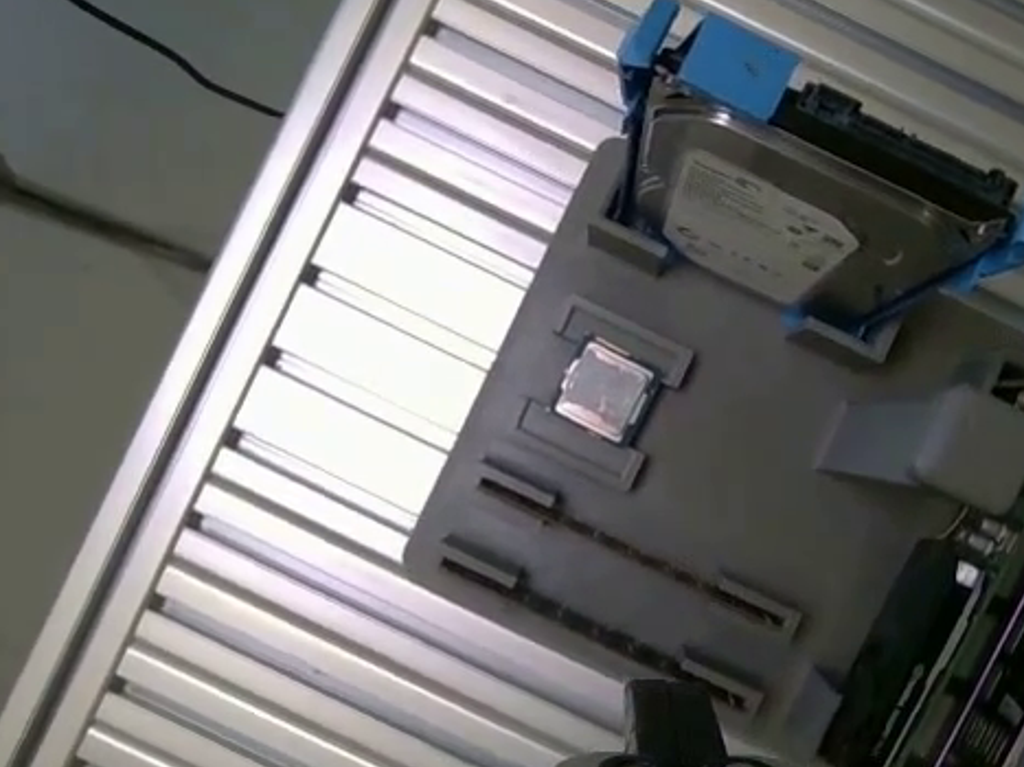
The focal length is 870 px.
Give me the range from the camera to the small square silver chip located at (x=608, y=388).
Options: 24.1 inches | 41.6 inches | 14.0 inches
14.0 inches
Can the hand, opened 0.7 inches, get around the small square silver chip located at (x=608, y=388)?
Options: Yes | No
No
